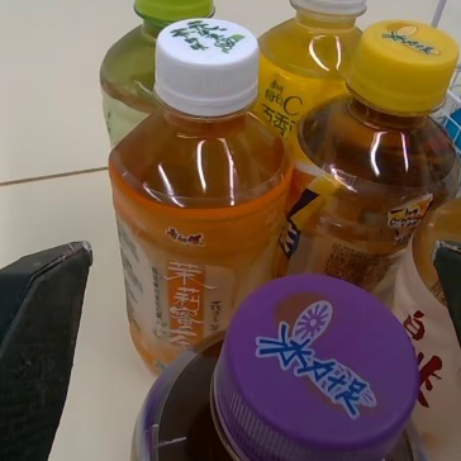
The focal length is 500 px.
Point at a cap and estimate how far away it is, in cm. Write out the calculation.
Pixel: (315, 376)
Endpoints: (226, 341), (401, 429)
Span in pixels = sqrt((401 - 226)^2 + (429 - 341)^2) = 196 px
True span: about 2.9 cm
Depth = focal length * true span / span in pixels = 500 * 2.9 / 196 = 7.4 cm
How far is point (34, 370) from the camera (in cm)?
7.2
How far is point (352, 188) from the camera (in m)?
0.16
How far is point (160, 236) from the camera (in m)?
0.16
